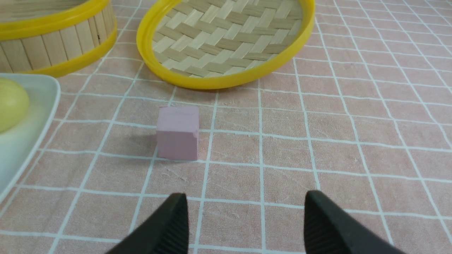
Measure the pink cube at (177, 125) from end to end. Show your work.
Actual size ≈ 4.7 cm
Edges: (177, 106), (177, 159)
Size in pixels = 159 - 106 = 53 px
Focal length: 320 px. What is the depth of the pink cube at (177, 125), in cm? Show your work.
Distance = focal length · actual size / size in pixels = 320 · 4.7 / 53 = 28.4 cm
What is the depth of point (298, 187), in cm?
27.1
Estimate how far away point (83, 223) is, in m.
0.236
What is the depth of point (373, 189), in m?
0.274
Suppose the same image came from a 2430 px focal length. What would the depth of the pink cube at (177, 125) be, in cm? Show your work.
Distance = focal length · actual size / size in pixels = 2430 · 4.7 / 53 = 215.5 cm
